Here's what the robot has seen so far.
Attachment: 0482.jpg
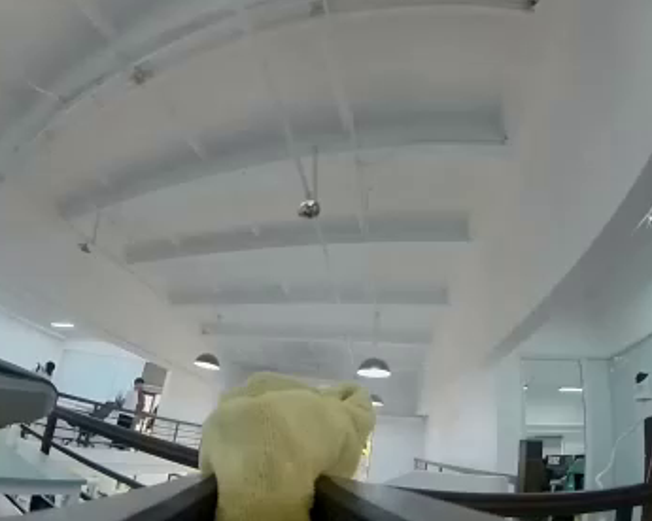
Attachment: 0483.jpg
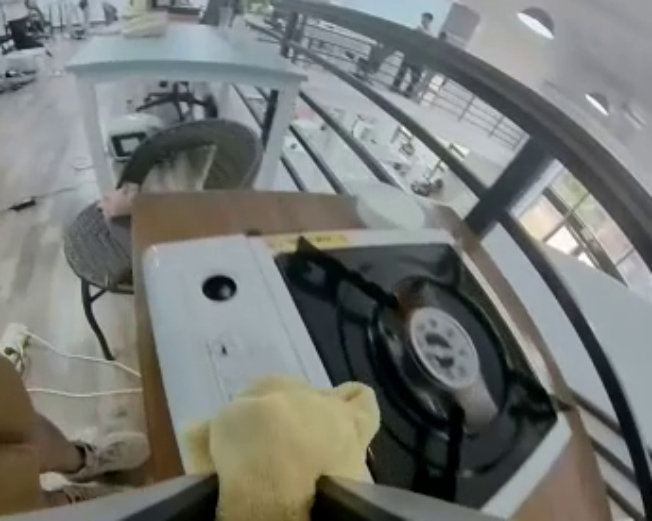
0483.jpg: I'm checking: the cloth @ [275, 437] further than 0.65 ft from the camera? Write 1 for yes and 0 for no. 0
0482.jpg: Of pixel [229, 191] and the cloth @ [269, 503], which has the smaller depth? Going with the cloth @ [269, 503].
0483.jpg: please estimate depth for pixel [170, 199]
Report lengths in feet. Looks like 1 ft.
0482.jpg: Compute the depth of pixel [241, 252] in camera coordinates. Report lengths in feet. Somewhere near 13 ft.
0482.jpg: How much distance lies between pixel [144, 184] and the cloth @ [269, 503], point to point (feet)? Just about 13 ft.
